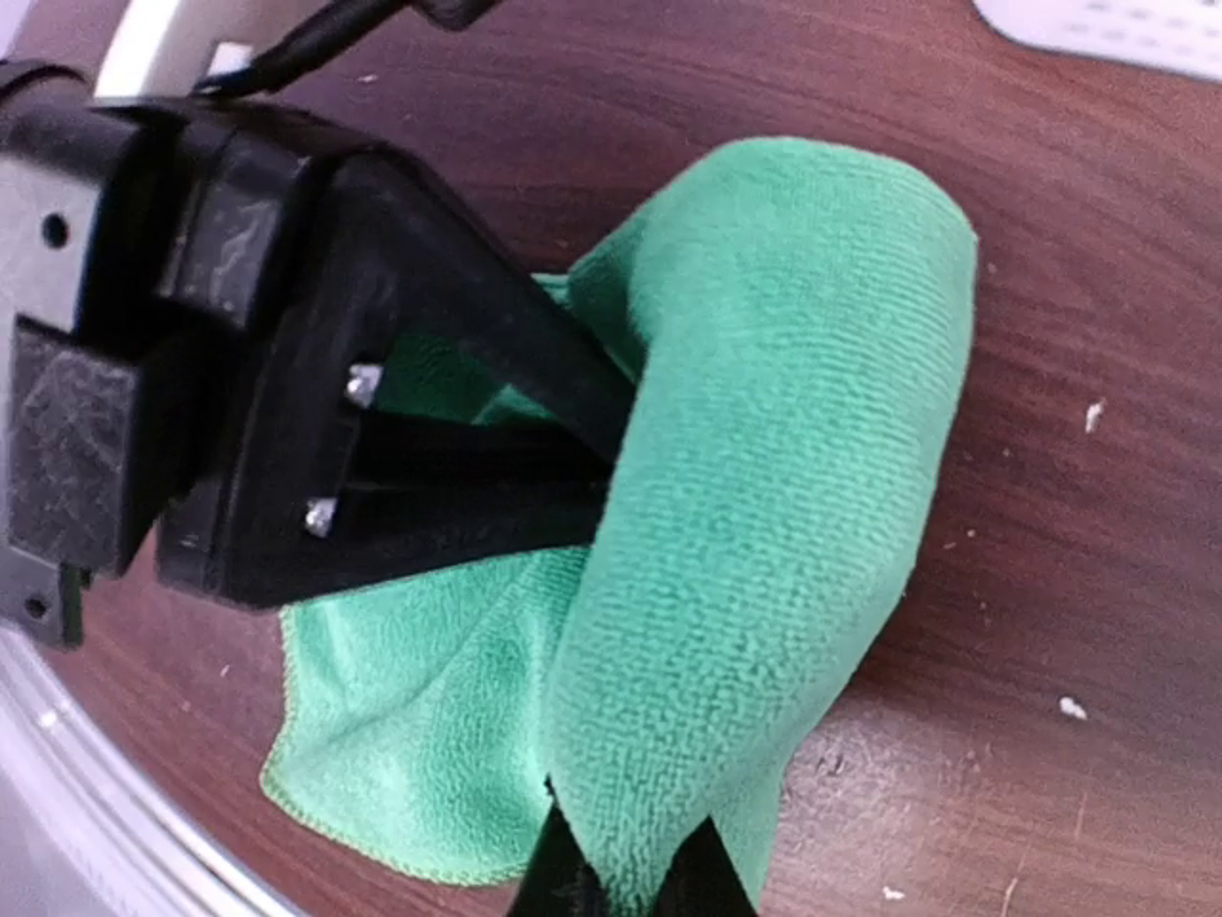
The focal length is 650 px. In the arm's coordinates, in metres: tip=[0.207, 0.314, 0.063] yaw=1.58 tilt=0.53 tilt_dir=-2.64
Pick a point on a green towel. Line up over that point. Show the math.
Green towel: pixel (749, 543)
Where the gripper would land: (692, 698)
Offset right in the image ≈ 0.019 m
Offset up in the image ≈ 0.043 m
Image right, in the arm's axes = (cos(yaw), sin(yaw)) = (cos(1.58), sin(1.58)) = (-0.009, 1.000)
Image up, in the arm's axes = (-sin(yaw), cos(yaw)) = (-1.000, -0.009)
Move = offset right × image right + offset up × image up = 0.019 × (-0.009, 1.000) + 0.043 × (-1.000, -0.009) = (-0.043, 0.019) m
Target = tip + move = (0.207, 0.314) + (-0.043, 0.019) = (0.164, 0.333) m
Distance to move = √((-0.043)² + 0.019²) = 0.047 m
Already lined up (within 0.02 m)? 0.047 ≥ 0.02, so no
